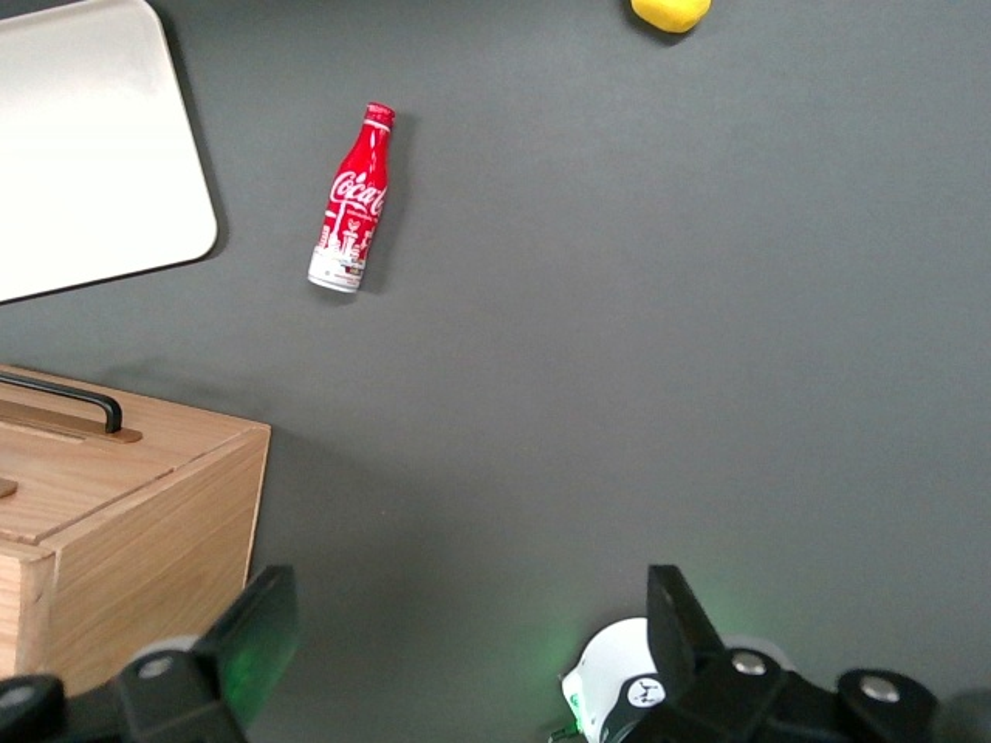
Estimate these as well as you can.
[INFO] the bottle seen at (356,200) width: 0.053m.
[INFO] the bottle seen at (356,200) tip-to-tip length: 0.189m.
